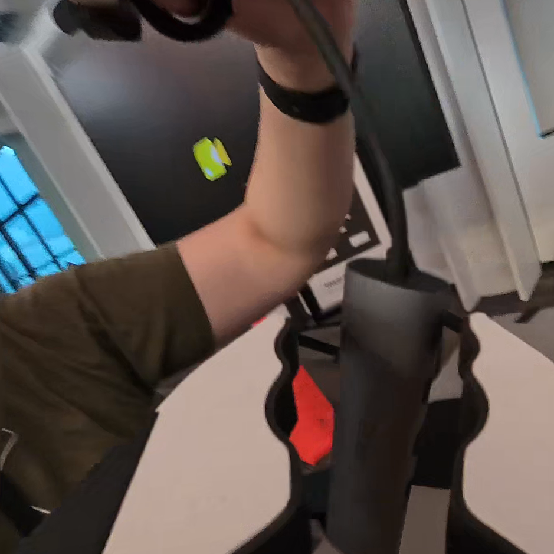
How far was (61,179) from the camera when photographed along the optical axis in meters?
4.165

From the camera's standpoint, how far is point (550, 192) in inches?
98.91

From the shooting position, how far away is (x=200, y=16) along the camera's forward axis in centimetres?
19.1

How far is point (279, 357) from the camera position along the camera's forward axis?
0.110 metres

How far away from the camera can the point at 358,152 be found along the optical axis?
95.3 cm

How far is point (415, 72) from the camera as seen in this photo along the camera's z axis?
1.356 meters

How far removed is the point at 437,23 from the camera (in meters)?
2.319

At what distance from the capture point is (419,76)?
135.2 centimetres

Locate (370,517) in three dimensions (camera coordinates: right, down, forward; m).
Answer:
(0.030, 0.077, 0.139)

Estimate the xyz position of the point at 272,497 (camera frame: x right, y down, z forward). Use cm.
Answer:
(0.0, 3.5, 7.3)

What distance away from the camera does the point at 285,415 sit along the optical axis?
0.099 metres
